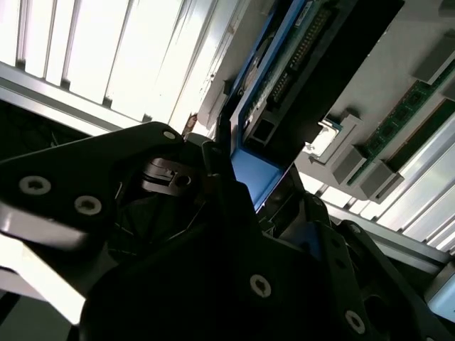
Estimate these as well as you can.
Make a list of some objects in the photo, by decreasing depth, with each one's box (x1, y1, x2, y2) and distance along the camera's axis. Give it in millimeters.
- green RAM module: [387, 99, 455, 172], 244 mm
- green RAM module: [348, 60, 455, 185], 230 mm

